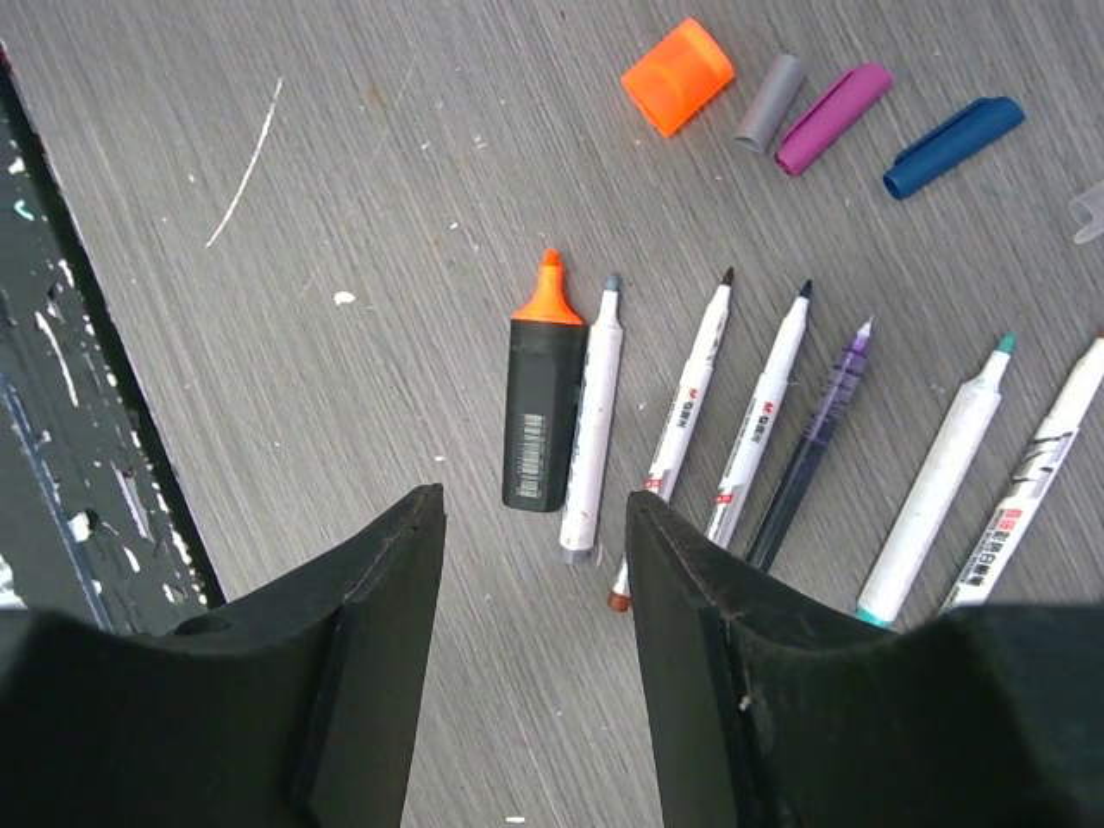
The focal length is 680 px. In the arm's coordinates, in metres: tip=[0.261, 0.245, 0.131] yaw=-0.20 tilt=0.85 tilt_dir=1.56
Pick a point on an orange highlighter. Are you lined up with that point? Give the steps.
Orange highlighter: at (545, 328)
Spot straight below the gripper: (598, 457)
Error right in the image ≈ -0.019 m
Error up in the image ≈ 0.048 m
Image right, in the arm's axes = (cos(yaw), sin(yaw)) = (cos(-0.20), sin(-0.20)) = (0.980, -0.199)
Image up, in the arm's axes = (-sin(yaw), cos(yaw)) = (0.199, 0.980)
Move = error right · image right + error up · image up = -0.019 · (0.980, -0.199) + 0.048 · (0.199, 0.980) = (-0.009, 0.051) m
Goal = tip + move = (0.261, 0.245) + (-0.009, 0.051) = (0.252, 0.296) m
Length of the move = √((-0.009)² + 0.051²) = 0.052 m
Lined up (within 0.02 m)? 0.052 ≥ 0.02, so no
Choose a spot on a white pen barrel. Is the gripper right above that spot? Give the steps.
White pen barrel: at (972, 413)
Spot straight below the gripper: (598, 457)
Error right in the image ≈ 0.126 m
Error up in the image ≈ 0.017 m
Image right, in the arm's axes = (cos(yaw), sin(yaw)) = (cos(-0.20), sin(-0.20)) = (0.980, -0.199)
Image up, in the arm's axes = (-sin(yaw), cos(yaw)) = (0.199, 0.980)
Move = error right · image right + error up · image up = 0.126 · (0.980, -0.199) + 0.017 · (0.199, 0.980) = (0.127, -0.008) m
Goal = tip + move = (0.261, 0.245) + (0.127, -0.008) = (0.388, 0.237) m
Length of the move = √(0.127² + (-0.008)²) = 0.127 m
Lined up (within 0.02 m)? 0.127 ≥ 0.02, so no
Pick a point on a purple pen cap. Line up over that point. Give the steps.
Purple pen cap: at (859, 85)
Spot straight below the gripper: (598, 457)
Error right in the image ≈ 0.088 m
Error up in the image ≈ 0.127 m
Image right, in the arm's axes = (cos(yaw), sin(yaw)) = (cos(-0.20), sin(-0.20)) = (0.980, -0.199)
Image up, in the arm's axes = (-sin(yaw), cos(yaw)) = (0.199, 0.980)
Move = error right · image right + error up · image up = 0.088 · (0.980, -0.199) + 0.127 · (0.199, 0.980) = (0.112, 0.107) m
Goal = tip + move = (0.261, 0.245) + (0.112, 0.107) = (0.373, 0.352) m
Length of the move = √(0.112² + 0.107²) = 0.155 m
Already lined up (within 0.02 m)? 0.155 ≥ 0.02, so no
